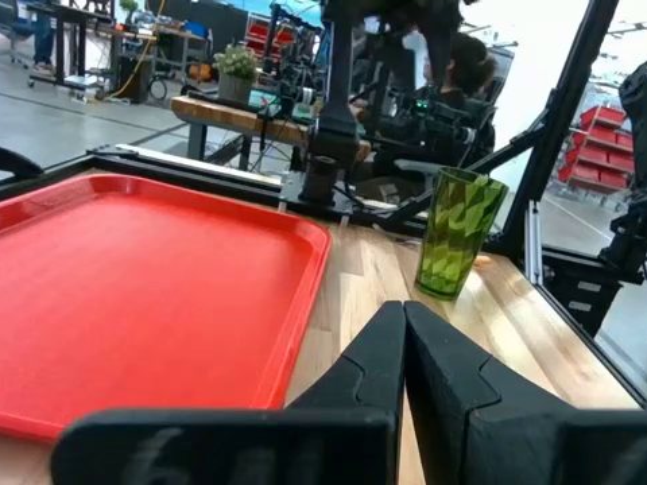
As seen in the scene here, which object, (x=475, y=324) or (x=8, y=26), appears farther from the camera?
(x=8, y=26)

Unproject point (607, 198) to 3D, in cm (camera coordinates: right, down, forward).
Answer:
(367.9, -57.0, 529.3)

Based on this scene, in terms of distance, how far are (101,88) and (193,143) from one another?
4297 millimetres

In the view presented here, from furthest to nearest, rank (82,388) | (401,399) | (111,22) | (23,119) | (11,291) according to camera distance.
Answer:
(111,22) > (23,119) > (11,291) > (82,388) > (401,399)

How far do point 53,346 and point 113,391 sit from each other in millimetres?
69

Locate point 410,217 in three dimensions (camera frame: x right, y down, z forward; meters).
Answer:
(0.156, -0.044, 0.768)

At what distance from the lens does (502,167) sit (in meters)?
0.763

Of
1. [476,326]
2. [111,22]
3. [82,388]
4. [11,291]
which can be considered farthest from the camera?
[111,22]

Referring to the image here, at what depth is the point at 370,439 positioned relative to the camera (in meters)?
0.035

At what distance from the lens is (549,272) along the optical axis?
2.506ft

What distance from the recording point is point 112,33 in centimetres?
528.6

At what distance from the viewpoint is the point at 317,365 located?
0.389 metres

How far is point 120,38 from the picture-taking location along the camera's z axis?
5334 mm

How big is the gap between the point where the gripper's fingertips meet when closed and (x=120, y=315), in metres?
0.355

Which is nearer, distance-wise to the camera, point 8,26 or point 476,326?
point 476,326

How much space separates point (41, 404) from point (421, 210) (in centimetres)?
60.2

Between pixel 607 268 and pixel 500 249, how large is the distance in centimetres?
21.6

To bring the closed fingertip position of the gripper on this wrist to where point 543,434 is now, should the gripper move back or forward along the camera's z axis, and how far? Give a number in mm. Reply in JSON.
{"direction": "back", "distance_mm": 69}

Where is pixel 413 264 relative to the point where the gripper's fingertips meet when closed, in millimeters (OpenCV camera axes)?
(116, 14, 545)

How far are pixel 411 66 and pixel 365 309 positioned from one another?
0.314 metres

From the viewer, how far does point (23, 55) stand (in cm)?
554.6

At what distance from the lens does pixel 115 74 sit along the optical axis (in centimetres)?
539.0

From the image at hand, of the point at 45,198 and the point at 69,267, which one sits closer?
the point at 69,267

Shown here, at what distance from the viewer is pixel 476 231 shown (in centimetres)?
52.5

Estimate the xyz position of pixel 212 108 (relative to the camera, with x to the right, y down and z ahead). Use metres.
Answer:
(-0.420, -0.514, 1.725)

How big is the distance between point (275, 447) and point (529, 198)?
31.49 inches

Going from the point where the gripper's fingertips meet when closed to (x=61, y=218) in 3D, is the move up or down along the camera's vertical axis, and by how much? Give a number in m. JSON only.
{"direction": "up", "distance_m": 0.048}
